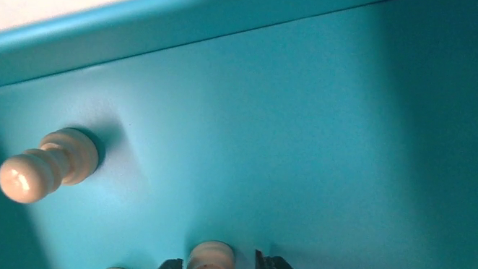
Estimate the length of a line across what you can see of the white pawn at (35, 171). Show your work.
True size: about 2.7 cm
Edge pixels: (1, 189), (93, 143)
Size in the image = sqrt((93 - 1)^2 + (189 - 143)^2) = 103 px
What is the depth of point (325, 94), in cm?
8.6
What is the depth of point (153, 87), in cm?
8.8
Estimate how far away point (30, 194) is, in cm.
7.0
